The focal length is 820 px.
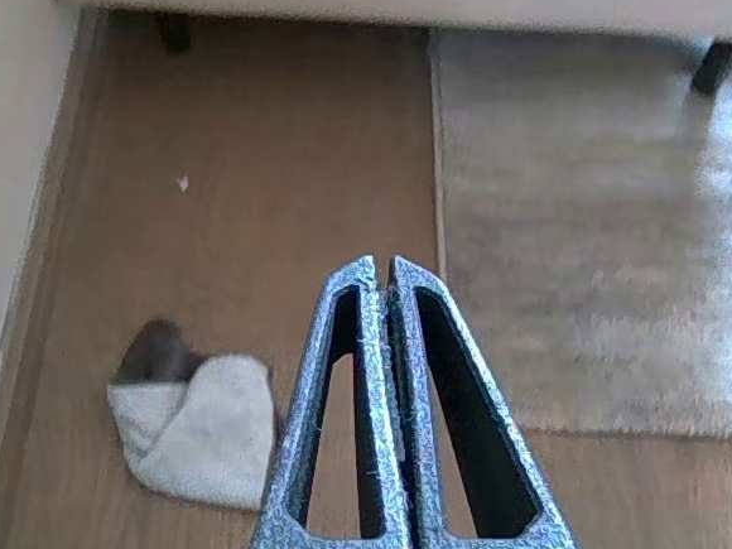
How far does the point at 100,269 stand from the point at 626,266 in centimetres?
55.0

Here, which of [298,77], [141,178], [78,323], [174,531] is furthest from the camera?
[298,77]

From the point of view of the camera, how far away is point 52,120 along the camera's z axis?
32.50 inches

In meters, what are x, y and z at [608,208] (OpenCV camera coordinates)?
(0.264, -0.070, 0.931)

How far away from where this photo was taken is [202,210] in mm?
882

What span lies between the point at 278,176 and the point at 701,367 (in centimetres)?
48.2

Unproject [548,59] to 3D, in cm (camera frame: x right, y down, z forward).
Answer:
(21.9, -25.9, 104.0)

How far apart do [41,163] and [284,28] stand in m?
0.37

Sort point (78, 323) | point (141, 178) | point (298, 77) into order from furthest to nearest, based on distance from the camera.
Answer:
point (298, 77), point (141, 178), point (78, 323)

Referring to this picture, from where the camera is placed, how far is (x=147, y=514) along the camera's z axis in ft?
2.33

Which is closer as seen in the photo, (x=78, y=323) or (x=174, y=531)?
(x=174, y=531)

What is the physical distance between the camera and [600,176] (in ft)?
3.13

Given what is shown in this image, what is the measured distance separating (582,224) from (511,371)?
204mm

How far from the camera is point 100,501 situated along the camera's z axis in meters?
0.71

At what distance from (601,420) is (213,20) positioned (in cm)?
65.6

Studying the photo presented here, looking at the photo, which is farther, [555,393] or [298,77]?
[298,77]

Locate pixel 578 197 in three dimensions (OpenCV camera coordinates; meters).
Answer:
(0.232, -0.083, 0.935)

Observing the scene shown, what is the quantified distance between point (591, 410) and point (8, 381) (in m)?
0.54

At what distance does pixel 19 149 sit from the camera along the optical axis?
731mm

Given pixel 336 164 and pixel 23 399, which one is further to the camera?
pixel 336 164

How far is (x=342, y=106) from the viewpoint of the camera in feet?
3.21

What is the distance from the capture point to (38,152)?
790 millimetres

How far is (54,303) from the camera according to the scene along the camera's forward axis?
80.5 centimetres
